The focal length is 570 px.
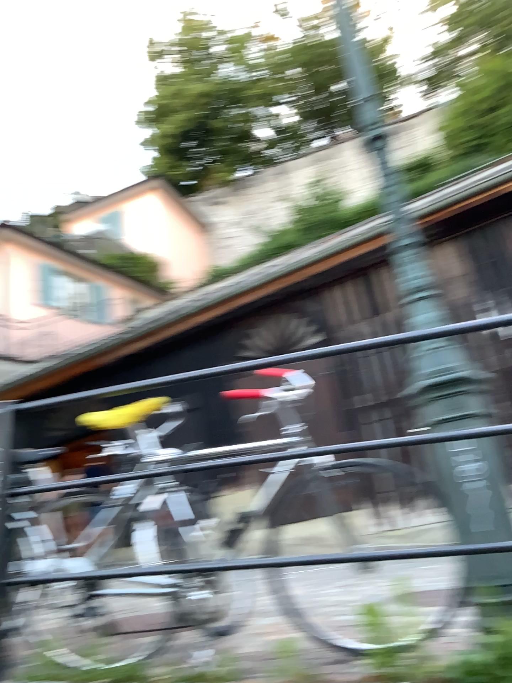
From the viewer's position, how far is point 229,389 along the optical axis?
1.84 m

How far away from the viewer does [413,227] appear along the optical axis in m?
2.10

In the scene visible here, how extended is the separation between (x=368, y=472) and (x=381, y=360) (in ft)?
1.24

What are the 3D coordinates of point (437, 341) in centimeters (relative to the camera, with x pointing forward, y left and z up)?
(188, -60, -2)

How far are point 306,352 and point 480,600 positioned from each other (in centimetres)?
89

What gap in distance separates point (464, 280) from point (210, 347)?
91 cm

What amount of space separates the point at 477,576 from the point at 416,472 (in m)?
0.34

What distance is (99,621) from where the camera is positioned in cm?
288

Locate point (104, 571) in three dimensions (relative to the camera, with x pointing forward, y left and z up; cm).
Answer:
(205, 54, -85)

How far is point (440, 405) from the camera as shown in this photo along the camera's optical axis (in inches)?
72.8

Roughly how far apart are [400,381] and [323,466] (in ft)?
1.26

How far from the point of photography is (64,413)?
2076mm

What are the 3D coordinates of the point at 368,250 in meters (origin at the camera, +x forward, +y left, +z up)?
(2.20, -0.44, 0.32)

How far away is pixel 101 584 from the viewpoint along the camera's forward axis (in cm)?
211

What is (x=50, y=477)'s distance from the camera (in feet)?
6.55

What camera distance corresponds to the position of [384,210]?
2.20 m

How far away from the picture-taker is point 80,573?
2119mm
